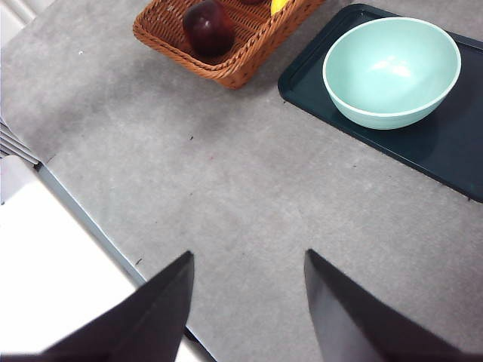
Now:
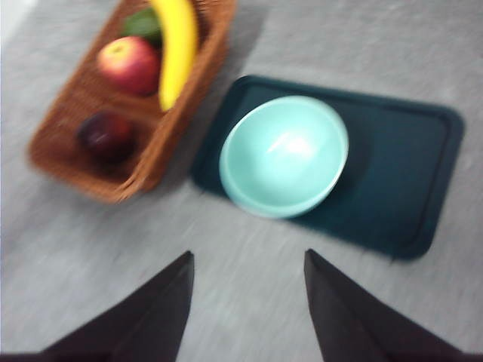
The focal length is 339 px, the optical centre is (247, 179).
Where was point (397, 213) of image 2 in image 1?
out of view
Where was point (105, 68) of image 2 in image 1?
out of view
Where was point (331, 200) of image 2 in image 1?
[419, 130]
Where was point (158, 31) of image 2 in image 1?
out of view
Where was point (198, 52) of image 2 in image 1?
out of view
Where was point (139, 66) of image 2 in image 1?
out of view
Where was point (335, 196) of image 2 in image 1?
[424, 128]
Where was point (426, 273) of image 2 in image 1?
out of view
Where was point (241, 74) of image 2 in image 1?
[353, 2]
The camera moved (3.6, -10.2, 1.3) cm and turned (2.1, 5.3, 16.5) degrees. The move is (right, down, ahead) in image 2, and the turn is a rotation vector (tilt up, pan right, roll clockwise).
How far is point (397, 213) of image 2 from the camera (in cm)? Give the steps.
In image 1: out of view, so can't triangulate
Depth by eye ≈ 32.6 cm
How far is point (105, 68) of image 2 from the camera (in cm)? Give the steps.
In image 1: out of view, so can't triangulate
Depth by eye ≈ 43.3 cm
